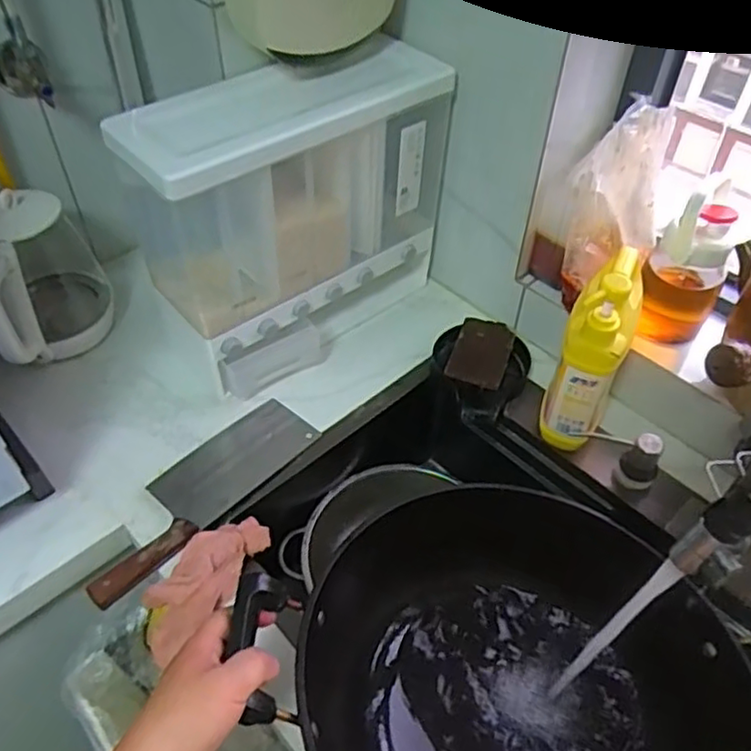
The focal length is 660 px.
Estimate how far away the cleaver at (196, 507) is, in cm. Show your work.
Edge pixels: (85, 589), (297, 415)
Actual size ≈ 30.9 cm
Apparent size = √((297 − 85)² + (589 − 415)²) = 274 px
Depth = focal length × actual size ÷ apparent size = 660 × 30.9 ÷ 274 = 74.4 cm
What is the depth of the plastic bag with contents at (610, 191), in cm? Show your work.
Edge pixels: (671, 107), (568, 310)
Actual size ≈ 27.3 cm
Apparent size = √((671 − 568)² + (310 − 107)²) = 228 px
Depth = focal length × actual size ÷ apparent size = 660 × 27.3 ÷ 228 = 79.0 cm
